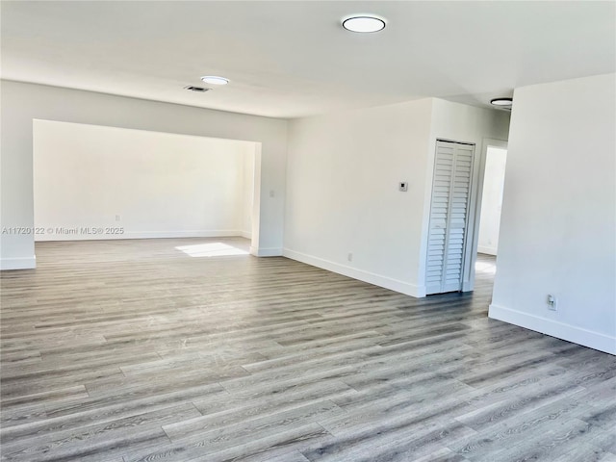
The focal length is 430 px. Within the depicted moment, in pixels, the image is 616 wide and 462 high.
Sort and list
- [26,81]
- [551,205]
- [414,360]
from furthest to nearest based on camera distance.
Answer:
[26,81], [551,205], [414,360]

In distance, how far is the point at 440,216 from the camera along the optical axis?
5.25m

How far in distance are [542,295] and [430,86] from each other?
7.50ft

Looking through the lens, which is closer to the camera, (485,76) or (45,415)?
(45,415)

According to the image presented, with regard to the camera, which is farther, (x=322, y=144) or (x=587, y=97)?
(x=322, y=144)

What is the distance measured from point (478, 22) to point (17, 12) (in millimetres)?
2951

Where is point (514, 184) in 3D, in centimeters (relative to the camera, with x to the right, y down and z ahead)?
(204, -46, 427)

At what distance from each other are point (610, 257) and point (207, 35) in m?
3.64

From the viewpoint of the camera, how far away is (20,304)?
4.21 m

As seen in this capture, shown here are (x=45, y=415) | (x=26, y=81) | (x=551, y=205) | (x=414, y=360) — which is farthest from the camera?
(x=26, y=81)

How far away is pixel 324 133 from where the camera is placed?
262 inches

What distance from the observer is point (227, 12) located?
8.62ft

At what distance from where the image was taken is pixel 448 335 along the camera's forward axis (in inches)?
154

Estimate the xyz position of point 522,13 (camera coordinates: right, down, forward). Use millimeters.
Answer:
(1210, -1226, 2438)

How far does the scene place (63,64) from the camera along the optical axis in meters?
4.23

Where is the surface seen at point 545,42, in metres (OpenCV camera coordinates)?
(1.59, -1.26, 2.89)

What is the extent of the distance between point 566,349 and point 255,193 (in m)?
5.26

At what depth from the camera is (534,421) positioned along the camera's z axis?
2.50m

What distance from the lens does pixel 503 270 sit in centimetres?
438

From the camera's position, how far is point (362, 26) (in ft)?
8.89

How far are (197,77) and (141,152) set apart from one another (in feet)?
16.8

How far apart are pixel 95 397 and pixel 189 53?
2665 millimetres

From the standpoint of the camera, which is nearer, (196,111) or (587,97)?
(587,97)
